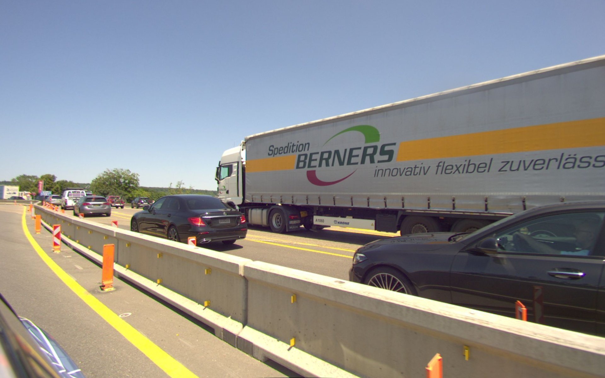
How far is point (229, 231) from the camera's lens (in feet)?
26.5

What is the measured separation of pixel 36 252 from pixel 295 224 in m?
7.49

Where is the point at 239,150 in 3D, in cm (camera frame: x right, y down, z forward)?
(-275, -171, 1473)

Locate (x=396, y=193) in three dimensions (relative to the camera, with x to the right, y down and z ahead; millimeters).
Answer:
(2707, 159, 8585)

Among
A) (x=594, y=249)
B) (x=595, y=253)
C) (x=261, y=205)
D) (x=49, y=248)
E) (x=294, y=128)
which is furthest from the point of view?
(x=261, y=205)

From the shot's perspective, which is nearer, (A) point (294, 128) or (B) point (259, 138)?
(A) point (294, 128)

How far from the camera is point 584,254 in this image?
8.79 ft

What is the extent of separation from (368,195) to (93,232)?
279 inches

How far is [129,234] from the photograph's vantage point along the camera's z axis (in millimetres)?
11947

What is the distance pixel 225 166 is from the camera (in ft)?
50.3

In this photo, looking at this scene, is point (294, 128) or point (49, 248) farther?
point (294, 128)

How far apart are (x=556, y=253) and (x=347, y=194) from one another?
700 cm

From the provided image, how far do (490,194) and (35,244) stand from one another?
12.6 m

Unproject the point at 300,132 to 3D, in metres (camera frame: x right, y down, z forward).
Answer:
(0.09, -1.95, 11.34)

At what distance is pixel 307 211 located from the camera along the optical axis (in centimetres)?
1179

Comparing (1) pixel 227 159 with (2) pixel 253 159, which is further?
(1) pixel 227 159

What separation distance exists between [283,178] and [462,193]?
20.7ft

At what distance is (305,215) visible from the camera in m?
11.6

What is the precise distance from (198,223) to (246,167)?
665cm

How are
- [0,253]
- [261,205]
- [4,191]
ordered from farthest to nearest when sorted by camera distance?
[4,191]
[261,205]
[0,253]

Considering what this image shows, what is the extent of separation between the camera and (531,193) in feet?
21.2

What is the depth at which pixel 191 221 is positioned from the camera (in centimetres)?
754

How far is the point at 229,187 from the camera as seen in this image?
1502cm
